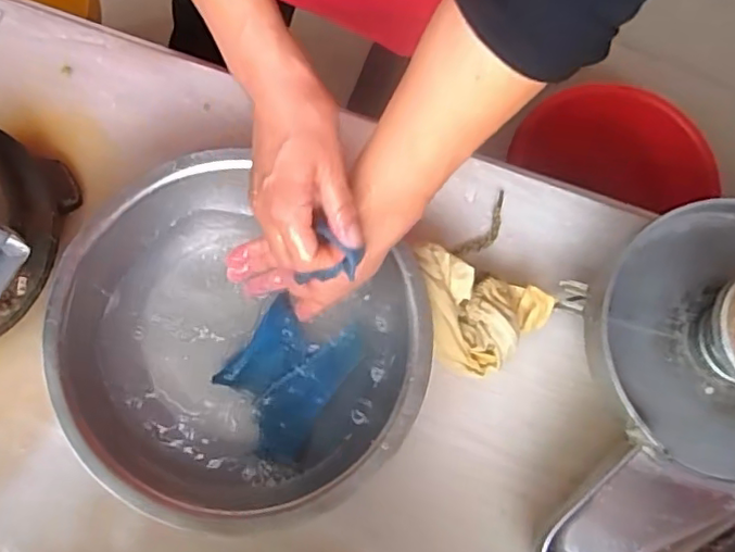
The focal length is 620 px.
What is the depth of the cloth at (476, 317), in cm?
56.7
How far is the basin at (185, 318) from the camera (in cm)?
55.9
